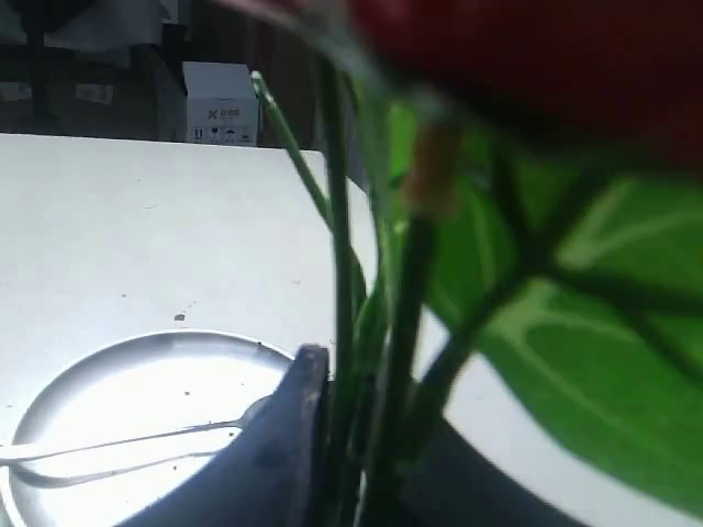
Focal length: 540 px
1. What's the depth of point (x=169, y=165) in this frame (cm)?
about 81.9 cm
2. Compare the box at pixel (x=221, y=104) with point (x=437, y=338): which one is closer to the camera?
point (x=437, y=338)
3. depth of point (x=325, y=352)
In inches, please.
about 4.4 in
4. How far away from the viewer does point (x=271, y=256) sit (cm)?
about 62.5 cm
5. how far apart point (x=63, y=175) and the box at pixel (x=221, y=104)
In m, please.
about 1.160 m
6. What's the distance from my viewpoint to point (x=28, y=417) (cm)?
about 33.9 cm
